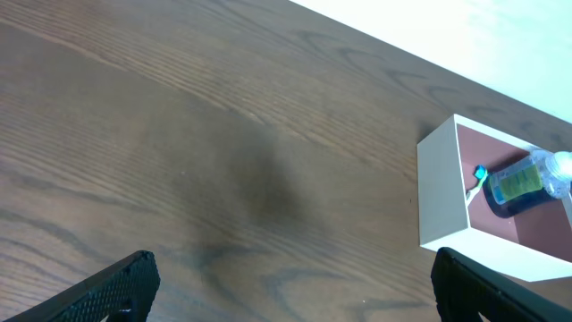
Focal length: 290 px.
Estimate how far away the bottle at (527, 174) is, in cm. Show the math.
True span ~ 7.1 cm
Opposite edges: (522, 159), (538, 204)
Span in pixels = sqrt((538 - 522)**2 + (204 - 159)**2) = 48 px
Depth = focal length * true span / span in pixels = 290 * 7.1 / 48 = 42.9 cm
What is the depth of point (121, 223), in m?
0.326
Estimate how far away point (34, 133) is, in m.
0.346
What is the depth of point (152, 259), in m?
0.093
